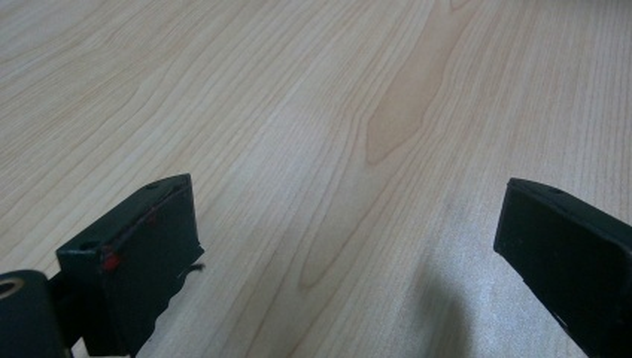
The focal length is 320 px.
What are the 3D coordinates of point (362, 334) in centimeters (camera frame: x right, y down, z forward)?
(1.5, 5.1, 10.5)

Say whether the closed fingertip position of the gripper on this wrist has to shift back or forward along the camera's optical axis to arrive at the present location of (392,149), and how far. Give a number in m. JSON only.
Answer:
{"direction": "forward", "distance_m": 0.031}

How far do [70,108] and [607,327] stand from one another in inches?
8.74

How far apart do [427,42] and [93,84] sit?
0.616ft

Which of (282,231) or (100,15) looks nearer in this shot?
(282,231)

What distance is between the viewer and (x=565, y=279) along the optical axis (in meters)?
0.070

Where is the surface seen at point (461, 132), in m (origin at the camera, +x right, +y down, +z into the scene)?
(0.067, -0.022, 0.148)

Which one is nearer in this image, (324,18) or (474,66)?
(474,66)

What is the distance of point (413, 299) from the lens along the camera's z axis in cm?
11.1

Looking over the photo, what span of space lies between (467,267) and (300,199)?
6.7 cm

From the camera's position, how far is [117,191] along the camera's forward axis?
139mm

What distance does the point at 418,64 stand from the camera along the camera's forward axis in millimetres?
174

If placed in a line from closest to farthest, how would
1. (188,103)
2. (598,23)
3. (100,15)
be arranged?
1. (188,103)
2. (598,23)
3. (100,15)

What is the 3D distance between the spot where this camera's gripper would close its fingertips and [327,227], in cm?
1.8

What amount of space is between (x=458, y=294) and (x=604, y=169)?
0.288 ft

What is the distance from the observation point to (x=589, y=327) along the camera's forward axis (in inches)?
2.57

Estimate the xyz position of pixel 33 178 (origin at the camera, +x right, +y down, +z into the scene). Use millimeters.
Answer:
(-127, -1, 145)

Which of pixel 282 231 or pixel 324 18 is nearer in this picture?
pixel 282 231

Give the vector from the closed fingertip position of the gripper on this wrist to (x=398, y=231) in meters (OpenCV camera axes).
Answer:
(0.022, 0.013, 0.010)

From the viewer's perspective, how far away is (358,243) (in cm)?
12.2

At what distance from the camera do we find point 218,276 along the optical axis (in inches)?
4.63

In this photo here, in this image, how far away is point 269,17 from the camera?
0.203 m

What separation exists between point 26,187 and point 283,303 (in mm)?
128

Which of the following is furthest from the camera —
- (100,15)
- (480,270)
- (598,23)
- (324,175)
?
(100,15)

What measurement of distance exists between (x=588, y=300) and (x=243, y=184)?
0.377 ft

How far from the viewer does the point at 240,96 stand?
16.7cm

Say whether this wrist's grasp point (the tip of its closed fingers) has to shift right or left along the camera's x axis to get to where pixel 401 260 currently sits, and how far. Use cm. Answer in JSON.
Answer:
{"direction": "right", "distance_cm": 2.2}
